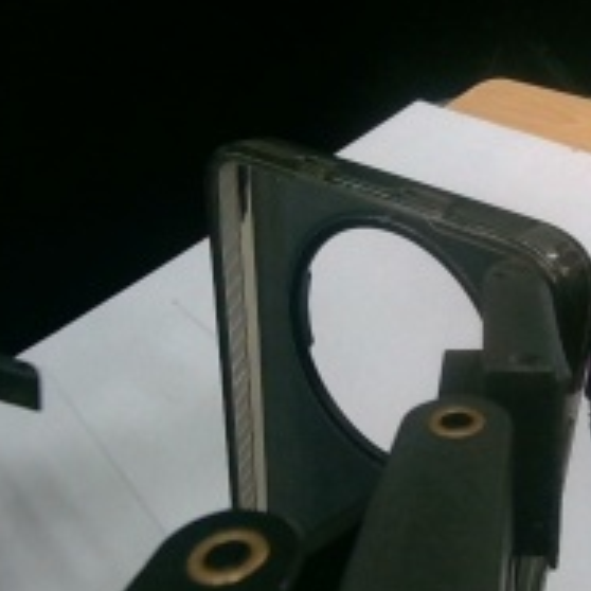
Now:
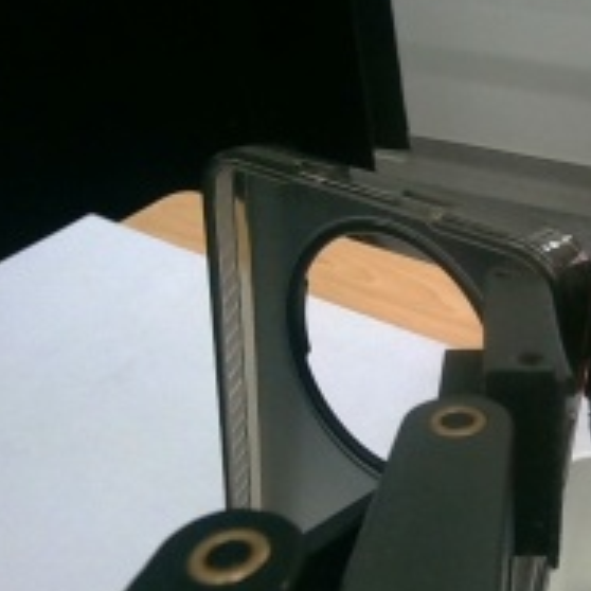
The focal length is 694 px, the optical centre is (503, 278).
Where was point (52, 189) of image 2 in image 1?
[340, 92]
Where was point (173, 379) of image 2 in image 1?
hidden
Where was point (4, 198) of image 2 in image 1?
[305, 101]
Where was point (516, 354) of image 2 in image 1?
on the gripper
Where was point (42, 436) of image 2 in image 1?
[427, 299]
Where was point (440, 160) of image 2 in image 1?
out of view
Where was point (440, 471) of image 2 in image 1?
on the gripper
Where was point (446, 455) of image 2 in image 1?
on the gripper
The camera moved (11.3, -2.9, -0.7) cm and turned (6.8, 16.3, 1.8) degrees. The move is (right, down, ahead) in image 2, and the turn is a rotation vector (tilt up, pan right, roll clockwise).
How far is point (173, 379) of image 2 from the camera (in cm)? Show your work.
In image 1: hidden, so can't triangulate
Estimated depth ≈ 46.8 cm
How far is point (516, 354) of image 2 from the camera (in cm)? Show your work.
In image 1: it moves with the camera, so can't triangulate
Estimated depth ≈ 7.8 cm
